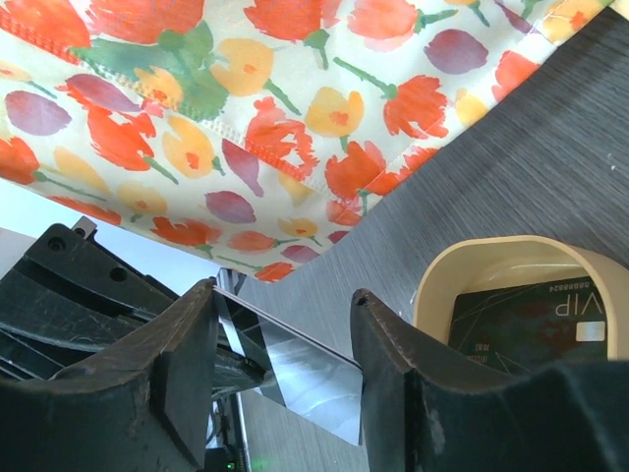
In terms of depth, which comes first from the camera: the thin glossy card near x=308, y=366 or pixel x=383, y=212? I'd say the thin glossy card near x=308, y=366.
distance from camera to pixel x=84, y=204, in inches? About 8.3 inches from the camera.
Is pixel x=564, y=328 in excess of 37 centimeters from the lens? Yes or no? No.
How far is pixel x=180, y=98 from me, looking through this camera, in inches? It's roughly 7.4 inches from the lens.
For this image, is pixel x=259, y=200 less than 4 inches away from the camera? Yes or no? No.
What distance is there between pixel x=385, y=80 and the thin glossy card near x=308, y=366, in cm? My estimate is 13.3 centimeters.
